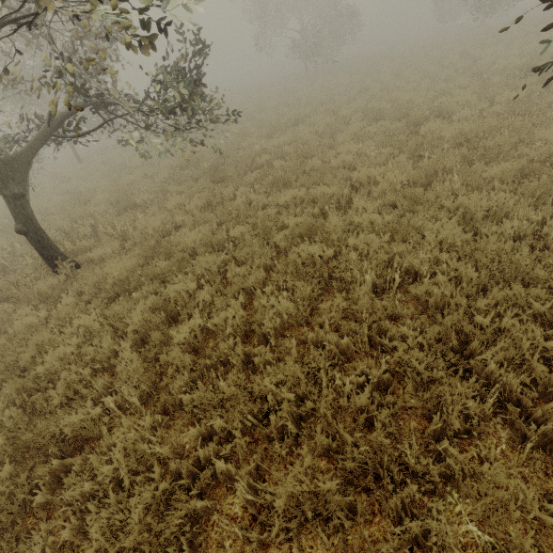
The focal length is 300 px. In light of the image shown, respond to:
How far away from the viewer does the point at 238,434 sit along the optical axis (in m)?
2.93

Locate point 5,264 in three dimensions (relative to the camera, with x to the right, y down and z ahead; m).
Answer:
(-7.54, -0.33, 8.19)

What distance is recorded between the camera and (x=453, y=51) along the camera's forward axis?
56.9ft

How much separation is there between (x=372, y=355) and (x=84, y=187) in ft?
49.1

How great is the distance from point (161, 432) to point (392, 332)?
2.77 m

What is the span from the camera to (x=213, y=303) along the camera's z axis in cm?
498

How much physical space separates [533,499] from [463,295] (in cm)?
196

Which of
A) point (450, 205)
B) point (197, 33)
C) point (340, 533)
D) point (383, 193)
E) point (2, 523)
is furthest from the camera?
point (197, 33)

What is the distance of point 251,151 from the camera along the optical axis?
10.4m

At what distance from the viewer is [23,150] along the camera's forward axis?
6.06 m

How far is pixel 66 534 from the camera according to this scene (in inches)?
104

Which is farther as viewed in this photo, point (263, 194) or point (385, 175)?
point (263, 194)

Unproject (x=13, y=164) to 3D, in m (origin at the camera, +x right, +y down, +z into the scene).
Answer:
(-5.33, -2.28, 5.94)

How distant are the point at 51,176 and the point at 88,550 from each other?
23.9 meters

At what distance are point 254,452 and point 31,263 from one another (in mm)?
7809

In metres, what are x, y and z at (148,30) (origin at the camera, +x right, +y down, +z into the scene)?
(-1.74, -3.34, 3.99)

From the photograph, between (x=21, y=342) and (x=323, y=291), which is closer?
(x=323, y=291)

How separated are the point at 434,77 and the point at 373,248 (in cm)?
1455

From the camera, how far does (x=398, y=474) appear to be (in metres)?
2.53

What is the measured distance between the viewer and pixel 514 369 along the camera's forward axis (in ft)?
9.97

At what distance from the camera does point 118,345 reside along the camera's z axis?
4.72m

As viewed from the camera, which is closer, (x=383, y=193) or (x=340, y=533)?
(x=340, y=533)

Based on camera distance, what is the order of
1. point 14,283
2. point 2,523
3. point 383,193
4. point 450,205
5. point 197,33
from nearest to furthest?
1. point 2,523
2. point 450,205
3. point 383,193
4. point 14,283
5. point 197,33
